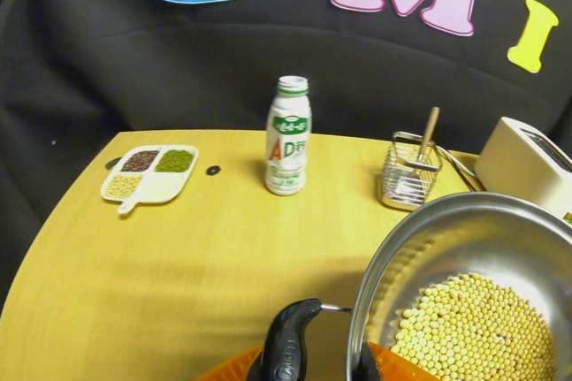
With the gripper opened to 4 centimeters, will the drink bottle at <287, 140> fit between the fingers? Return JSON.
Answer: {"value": false}
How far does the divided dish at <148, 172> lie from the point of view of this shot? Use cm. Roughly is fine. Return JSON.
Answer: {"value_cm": 43}
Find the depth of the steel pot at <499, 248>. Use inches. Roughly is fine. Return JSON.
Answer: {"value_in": 9}
